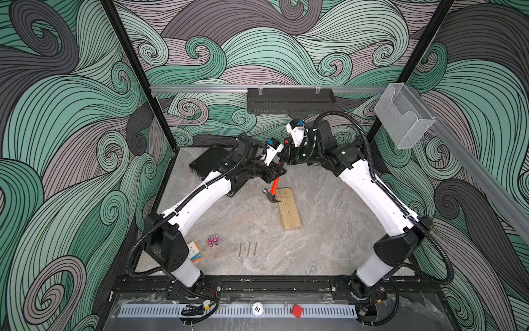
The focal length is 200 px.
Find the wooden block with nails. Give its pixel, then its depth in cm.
(291, 219), 89.1 cm
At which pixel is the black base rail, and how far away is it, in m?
(146, 288), 0.764 m
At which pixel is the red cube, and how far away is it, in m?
(297, 311), 0.690 m
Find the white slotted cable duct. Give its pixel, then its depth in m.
(124, 311), 0.711 m
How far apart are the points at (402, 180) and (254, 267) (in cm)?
79.6
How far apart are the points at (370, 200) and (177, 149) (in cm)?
112.0
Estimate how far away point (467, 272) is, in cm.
66.0
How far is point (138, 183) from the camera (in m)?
0.926
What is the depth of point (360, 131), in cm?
43.9
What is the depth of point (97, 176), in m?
0.694
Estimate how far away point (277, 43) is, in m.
0.829
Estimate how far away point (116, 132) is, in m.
0.779
